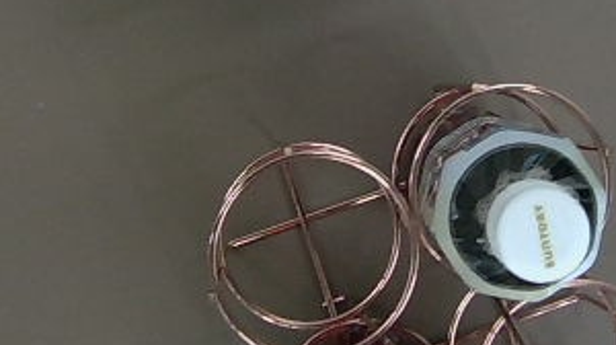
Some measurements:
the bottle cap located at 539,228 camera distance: 30 centimeters
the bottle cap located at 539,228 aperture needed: 3 centimeters
